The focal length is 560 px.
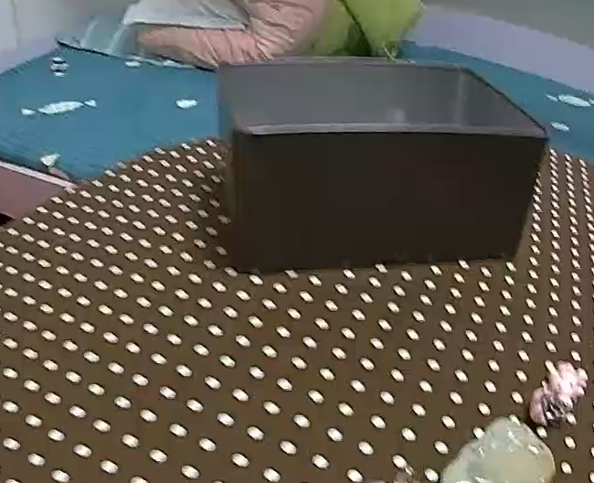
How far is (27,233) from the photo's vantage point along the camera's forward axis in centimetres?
26.6

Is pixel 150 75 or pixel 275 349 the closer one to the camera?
pixel 275 349

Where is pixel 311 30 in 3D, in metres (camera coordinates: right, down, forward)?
(0.045, -0.497, 1.260)

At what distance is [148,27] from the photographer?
4.465 feet

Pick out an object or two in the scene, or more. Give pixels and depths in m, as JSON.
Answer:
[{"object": "grey box", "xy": [381, 199], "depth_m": 0.236}, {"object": "pink charm", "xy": [559, 393], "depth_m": 0.190}, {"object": "pale jade-like pendant", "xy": [504, 465], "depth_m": 0.160}]

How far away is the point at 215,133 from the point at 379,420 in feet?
3.014

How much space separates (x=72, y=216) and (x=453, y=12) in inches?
63.04

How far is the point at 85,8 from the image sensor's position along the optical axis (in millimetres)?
1562

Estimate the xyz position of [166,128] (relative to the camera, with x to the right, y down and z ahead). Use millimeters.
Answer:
(-247, -225, 1063)

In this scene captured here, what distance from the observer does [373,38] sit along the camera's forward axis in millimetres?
1336

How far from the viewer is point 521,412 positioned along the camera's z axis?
0.190 metres

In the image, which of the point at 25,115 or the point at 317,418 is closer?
the point at 317,418

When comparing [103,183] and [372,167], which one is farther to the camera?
[103,183]

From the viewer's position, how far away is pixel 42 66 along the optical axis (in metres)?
1.393

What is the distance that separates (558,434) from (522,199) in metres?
0.111

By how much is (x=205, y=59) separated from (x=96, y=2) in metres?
0.570

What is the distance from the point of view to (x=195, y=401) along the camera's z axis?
0.186m

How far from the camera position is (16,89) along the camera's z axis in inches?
49.32
